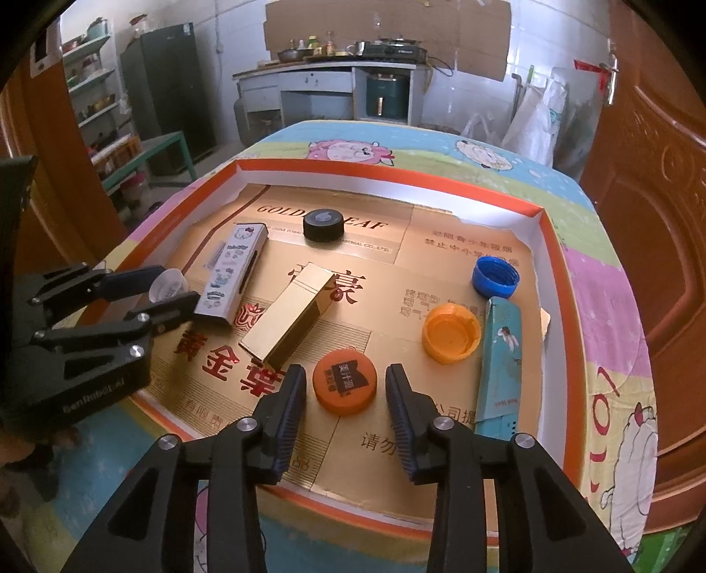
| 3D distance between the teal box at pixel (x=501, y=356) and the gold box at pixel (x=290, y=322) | 10.5 centimetres |
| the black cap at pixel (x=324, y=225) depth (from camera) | 18.0 centimetres |
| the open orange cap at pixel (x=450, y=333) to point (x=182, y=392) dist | 14.9 centimetres |
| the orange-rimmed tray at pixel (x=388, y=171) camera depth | 20.5 centimetres |
